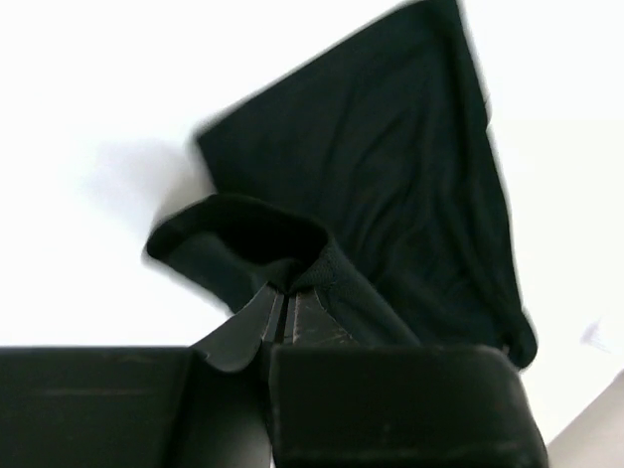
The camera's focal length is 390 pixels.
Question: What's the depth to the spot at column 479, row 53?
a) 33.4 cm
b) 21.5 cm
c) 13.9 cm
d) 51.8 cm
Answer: a

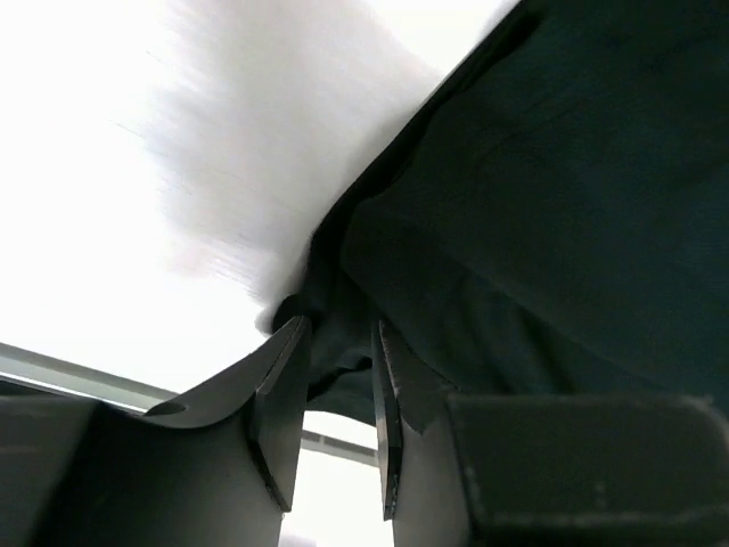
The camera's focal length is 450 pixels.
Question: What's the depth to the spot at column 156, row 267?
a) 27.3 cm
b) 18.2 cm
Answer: b

